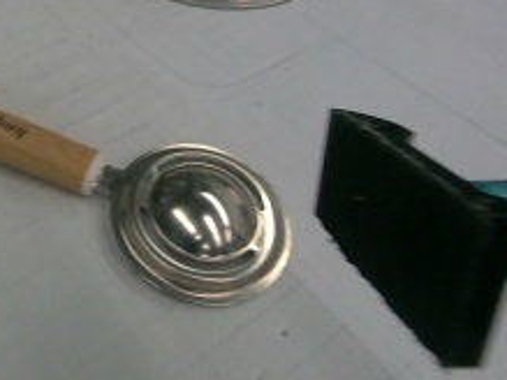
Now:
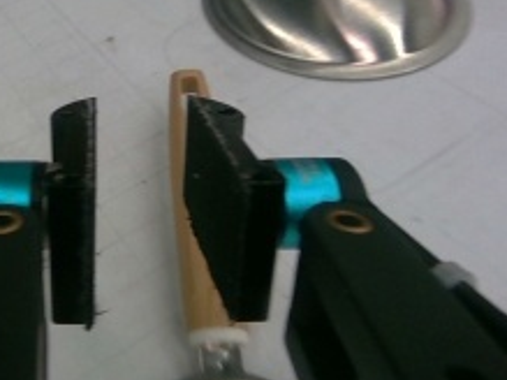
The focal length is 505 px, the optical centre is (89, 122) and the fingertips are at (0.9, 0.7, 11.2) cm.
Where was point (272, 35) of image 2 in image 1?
out of view
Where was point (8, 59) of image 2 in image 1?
out of view
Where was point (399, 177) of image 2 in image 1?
[250, 76]
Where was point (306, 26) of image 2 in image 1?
out of view
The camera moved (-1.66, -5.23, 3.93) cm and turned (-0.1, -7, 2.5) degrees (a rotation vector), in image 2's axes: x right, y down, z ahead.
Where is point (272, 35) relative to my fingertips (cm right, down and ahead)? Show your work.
Same point in image 1: out of view, so can't triangulate
Depth by eye ≈ 27.5 cm
Right of the camera = (x - centre x) · depth / focal length = (272 - 89) · 27.5 / 505 = 10.0 cm
Down from the camera = (y - centre y) · depth / focal length = (35 - 122) · 27.5 / 505 = -4.7 cm
Offset = (right, down, depth) - fingertips = (10.0, -4.7, 27.5) - (0.9, 0.7, 11.2) = (9.1, -5.4, 16.3) cm
Between the fingers? no
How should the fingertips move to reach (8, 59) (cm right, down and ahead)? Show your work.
Same point in image 1: out of view, so can't triangulate
Depth by eye ≈ 30.3 cm
Right of the camera = (x - centre x) · depth / focal length = (8 - 89) · 30.3 / 505 = -4.9 cm
Down from the camera = (y - centre y) · depth / focal length = (59 - 122) · 30.3 / 505 = -3.8 cm
Offset = (right, down, depth) - fingertips = (-4.9, -3.8, 30.3) - (0.9, 0.7, 11.2) = (-5.8, -4.5, 19.1) cm
Between the fingers? no
